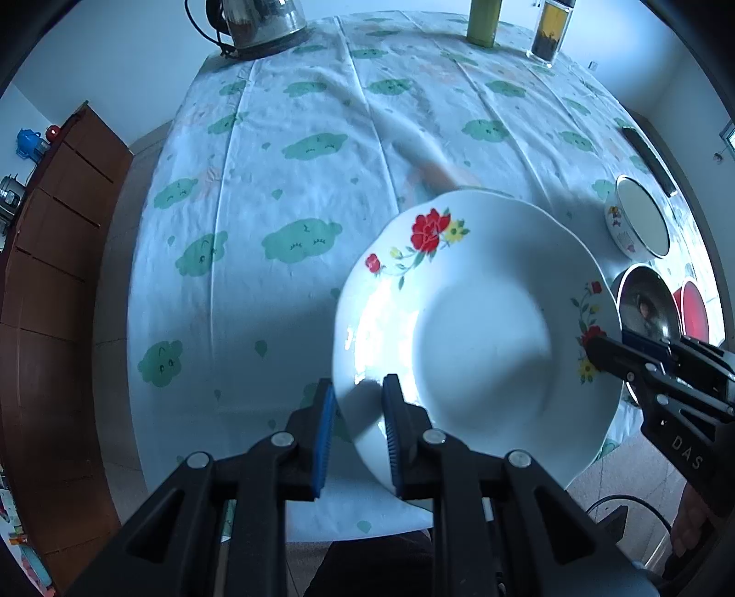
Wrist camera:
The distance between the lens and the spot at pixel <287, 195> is 25.7 cm.
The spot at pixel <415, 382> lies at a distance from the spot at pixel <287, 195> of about 21.7 cm.
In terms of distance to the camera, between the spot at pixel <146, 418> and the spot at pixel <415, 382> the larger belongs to the spot at pixel <146, 418>.
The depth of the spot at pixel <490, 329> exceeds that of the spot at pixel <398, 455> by 7.7 cm.
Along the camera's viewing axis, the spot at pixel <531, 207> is 13.9 cm out.
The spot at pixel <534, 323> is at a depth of 15.2 cm.
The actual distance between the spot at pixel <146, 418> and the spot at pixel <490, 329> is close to 32.4 cm.
